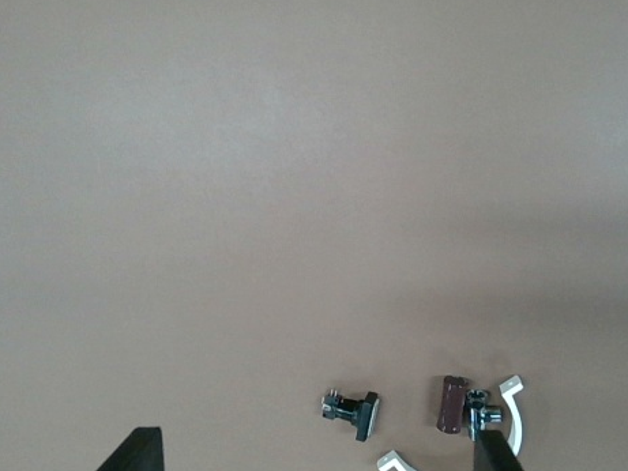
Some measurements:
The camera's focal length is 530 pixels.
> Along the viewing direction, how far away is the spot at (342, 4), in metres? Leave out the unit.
0.576
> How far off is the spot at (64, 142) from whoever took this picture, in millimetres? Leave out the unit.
640
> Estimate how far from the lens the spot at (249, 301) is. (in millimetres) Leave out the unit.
635
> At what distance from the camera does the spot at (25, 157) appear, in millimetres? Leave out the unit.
650
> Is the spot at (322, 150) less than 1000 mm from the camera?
yes
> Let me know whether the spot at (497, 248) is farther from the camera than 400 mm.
yes
